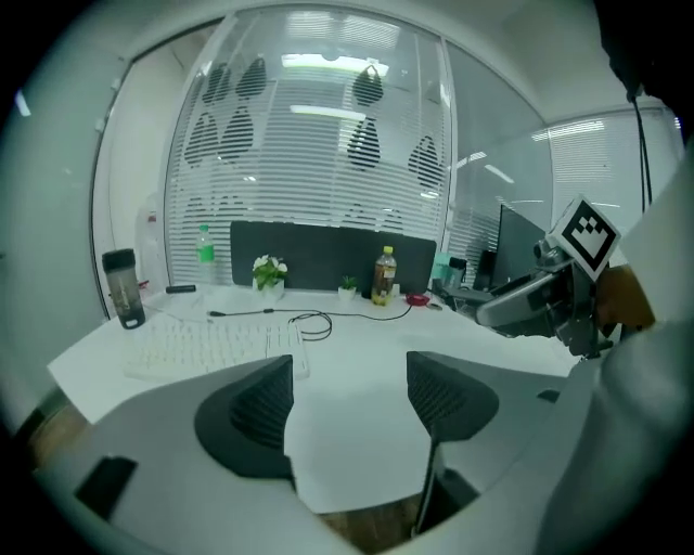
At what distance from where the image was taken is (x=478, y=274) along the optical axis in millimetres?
719

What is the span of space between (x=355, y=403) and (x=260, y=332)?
225mm

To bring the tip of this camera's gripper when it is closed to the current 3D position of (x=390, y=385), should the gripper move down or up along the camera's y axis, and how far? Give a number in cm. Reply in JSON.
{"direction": "down", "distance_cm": 13.6}

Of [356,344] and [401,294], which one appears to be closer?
[356,344]

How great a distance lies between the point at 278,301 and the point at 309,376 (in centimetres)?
31.3

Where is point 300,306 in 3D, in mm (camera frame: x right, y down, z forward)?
(-148, 92, 499)

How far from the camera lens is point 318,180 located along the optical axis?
0.56 m

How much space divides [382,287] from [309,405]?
41.2 centimetres

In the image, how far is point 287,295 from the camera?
1.849 feet

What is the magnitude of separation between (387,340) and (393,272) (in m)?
0.24

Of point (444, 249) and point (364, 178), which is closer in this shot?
point (364, 178)

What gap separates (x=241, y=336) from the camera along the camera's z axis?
0.28 m

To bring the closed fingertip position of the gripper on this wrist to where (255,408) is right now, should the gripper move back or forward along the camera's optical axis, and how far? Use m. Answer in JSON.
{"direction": "back", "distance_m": 0.061}

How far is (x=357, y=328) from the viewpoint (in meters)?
0.41

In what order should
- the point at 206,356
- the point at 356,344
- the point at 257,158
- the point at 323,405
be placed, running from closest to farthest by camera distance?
the point at 323,405 → the point at 206,356 → the point at 356,344 → the point at 257,158

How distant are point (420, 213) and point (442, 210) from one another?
116 millimetres

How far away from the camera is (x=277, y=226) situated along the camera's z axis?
20.27 inches

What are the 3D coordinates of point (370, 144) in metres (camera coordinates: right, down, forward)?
(0.089, -0.530, 0.547)

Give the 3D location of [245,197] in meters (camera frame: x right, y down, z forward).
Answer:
(-0.384, -0.298, 0.522)

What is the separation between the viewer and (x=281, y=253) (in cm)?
54.3

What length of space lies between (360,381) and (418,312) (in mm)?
365

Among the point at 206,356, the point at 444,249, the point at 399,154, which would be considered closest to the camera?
the point at 206,356

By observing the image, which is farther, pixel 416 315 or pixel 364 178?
pixel 364 178

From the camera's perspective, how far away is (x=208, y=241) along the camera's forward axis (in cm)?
44.3

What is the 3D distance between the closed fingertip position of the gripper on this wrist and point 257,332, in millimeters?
279

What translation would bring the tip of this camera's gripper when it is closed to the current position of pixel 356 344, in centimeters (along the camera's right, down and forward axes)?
(1.1, 9.9, 24.5)

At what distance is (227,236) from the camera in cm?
53.6
